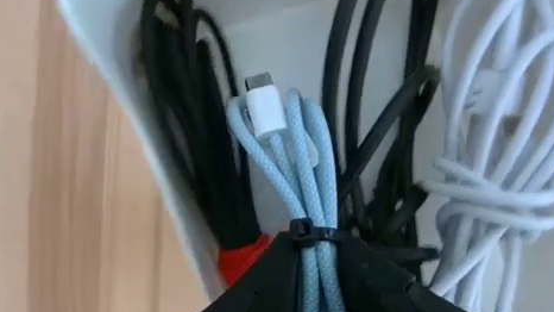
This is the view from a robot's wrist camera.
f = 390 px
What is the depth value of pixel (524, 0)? Somewhere near 11.6 cm.
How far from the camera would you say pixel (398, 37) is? 16.0 cm, roughly.
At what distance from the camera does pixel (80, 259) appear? 15.3 cm from the camera.
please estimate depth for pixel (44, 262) The camera is 15.1 cm from pixel (44, 262).
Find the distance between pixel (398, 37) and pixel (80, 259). My estimate is 15.6 cm.
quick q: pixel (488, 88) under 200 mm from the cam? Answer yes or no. Yes
